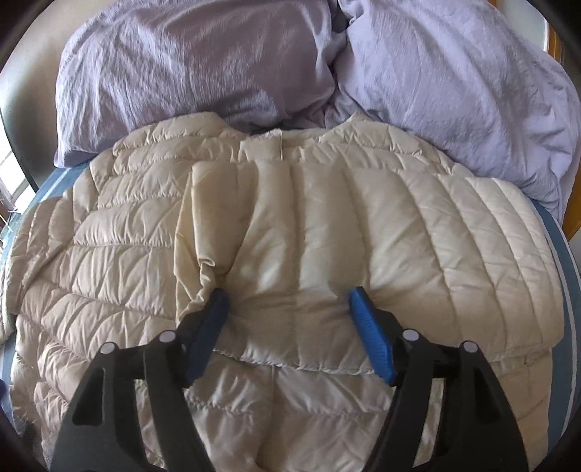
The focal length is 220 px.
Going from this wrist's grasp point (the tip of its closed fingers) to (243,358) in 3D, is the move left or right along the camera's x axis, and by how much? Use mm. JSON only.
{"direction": "left", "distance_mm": 24}

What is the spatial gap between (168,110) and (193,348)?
28.5cm

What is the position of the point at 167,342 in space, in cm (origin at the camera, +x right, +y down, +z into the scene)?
(-4.6, 4.0, 6.7)

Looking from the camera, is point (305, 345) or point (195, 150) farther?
point (195, 150)

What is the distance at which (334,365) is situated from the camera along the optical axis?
3.66 inches

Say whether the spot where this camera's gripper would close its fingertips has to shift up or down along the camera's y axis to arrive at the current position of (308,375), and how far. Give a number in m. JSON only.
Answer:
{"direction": "down", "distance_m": 0.029}

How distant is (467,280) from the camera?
0.349 ft

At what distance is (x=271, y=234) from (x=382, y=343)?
0.082 m

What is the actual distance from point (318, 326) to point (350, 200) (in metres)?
0.091

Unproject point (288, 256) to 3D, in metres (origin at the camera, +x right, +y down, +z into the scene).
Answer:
(-0.001, 0.011, 0.120)

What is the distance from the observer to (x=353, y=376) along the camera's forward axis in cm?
8.9

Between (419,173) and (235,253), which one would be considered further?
(419,173)

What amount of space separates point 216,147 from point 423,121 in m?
0.239

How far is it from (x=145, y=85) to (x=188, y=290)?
269 mm

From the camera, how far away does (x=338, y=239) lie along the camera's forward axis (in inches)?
5.02

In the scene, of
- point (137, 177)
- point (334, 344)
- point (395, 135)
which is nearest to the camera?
point (334, 344)

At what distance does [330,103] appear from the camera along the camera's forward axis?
0.257 m

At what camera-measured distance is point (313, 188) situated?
0.156 m

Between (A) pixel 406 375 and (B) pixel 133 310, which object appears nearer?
(A) pixel 406 375

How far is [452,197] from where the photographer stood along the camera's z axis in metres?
0.154

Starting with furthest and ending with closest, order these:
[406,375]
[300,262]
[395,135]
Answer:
[395,135], [300,262], [406,375]

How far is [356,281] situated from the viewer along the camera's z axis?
117mm

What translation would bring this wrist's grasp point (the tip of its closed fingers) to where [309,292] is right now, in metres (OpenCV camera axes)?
(0.009, -0.008, -0.018)

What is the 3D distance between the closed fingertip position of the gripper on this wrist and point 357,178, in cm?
11.1

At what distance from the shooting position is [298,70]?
215 mm

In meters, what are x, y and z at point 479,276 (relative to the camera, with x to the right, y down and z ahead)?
(0.126, 0.027, 0.106)
